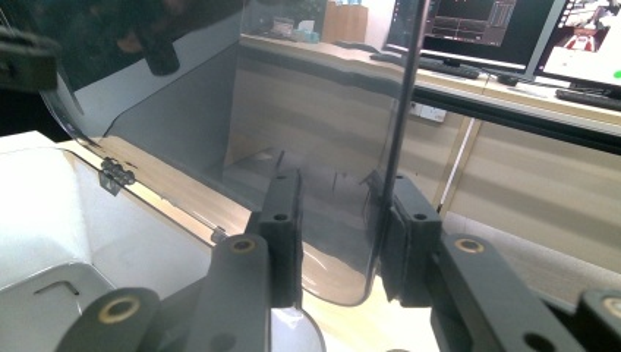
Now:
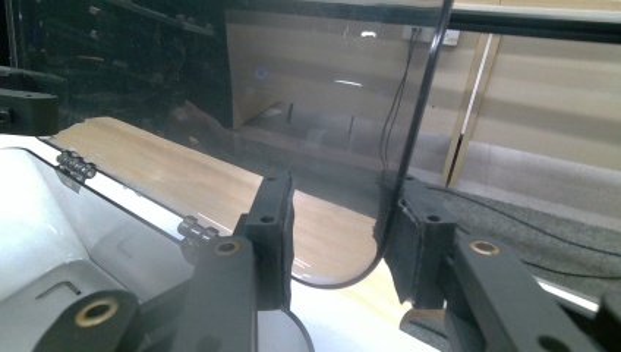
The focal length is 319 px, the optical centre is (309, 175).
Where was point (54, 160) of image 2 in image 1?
[99, 165]
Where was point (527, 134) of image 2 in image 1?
[500, 212]
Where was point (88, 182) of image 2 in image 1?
[129, 187]
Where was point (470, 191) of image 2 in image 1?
hidden
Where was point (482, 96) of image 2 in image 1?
[462, 171]
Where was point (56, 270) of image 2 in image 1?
[56, 269]
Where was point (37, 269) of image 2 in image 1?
[39, 265]
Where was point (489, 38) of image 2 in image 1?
[472, 122]
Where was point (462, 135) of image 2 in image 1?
[440, 205]
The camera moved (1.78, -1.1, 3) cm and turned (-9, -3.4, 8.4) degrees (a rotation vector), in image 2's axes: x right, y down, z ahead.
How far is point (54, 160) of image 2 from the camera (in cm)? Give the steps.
In image 1: (99, 165)
Lens distortion: small
With the camera's turn undone = (99, 165) rotated by (9, 3.4, -8.4) degrees = (120, 145)
Shift in x = 120 − 54 = 66 px
Pixels from centre = 120 − 309 = -189 px
Depth = (focal length × move right − pixels from centre × move ahead) ÷ shift = (319 × 1.78 − (-189) × 3) ÷ 66 = (567.82 − (-567)) ÷ 66 = 1134.82 ÷ 66 = 17.2 cm
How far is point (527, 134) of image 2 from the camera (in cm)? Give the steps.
In image 1: (500, 212)
Lens distortion: small
With the camera's turn undone = (500, 212) rotated by (9, 3.4, -8.4) degrees = (527, 132)
Shift in y = 132 − 134 = -2 px, too small to triangulate
Depth by eye ≈ 111.0 cm
